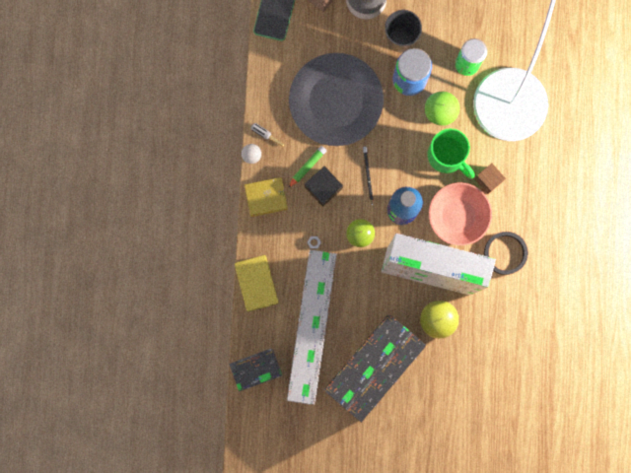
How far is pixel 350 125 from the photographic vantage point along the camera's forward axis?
2866 mm

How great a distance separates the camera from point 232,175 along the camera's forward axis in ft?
12.00

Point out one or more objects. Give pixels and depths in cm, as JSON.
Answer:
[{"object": "cup", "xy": [402, 30], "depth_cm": 288.8}, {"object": "bottle", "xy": [404, 205], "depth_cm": 266.2}]

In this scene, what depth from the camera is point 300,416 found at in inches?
110.70

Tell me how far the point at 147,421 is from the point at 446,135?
1275 mm

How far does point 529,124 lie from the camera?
2.85m

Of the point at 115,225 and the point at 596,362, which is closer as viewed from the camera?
the point at 596,362

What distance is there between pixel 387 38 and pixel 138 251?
115.3 centimetres

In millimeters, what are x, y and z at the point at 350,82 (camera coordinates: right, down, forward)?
(76, -337, 2877)

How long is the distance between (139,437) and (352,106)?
123.0 cm

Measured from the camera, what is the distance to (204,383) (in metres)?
3.60

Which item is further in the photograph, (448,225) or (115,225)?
(115,225)

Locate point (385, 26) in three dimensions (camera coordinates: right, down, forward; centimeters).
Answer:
(14.9, -44.4, 278.3)

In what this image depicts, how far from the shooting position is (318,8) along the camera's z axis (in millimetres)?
2891

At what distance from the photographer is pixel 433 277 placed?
2.64 metres

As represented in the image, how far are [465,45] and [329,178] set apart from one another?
1.307 feet

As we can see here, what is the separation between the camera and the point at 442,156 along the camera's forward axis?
9.387 feet
